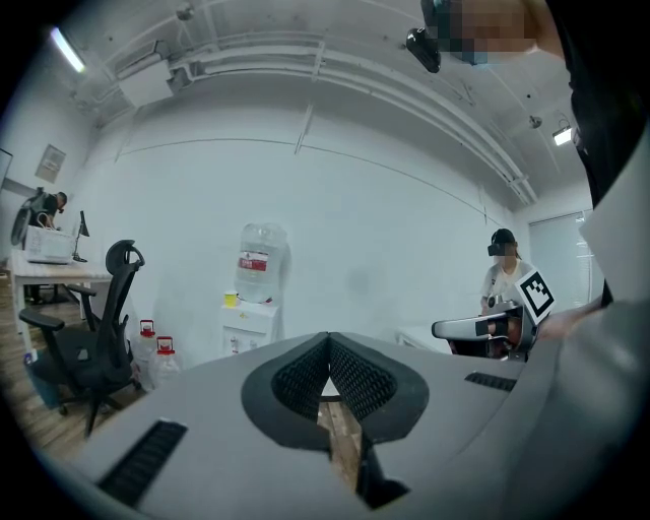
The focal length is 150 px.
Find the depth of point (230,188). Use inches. about 40.2 inches
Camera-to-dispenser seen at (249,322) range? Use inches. about 28.2 inches
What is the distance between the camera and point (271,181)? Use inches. about 42.5 inches
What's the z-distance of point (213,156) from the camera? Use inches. about 39.7 inches
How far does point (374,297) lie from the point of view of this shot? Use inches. about 45.0 inches
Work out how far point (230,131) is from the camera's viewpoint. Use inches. about 40.9 inches
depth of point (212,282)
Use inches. about 37.8 inches
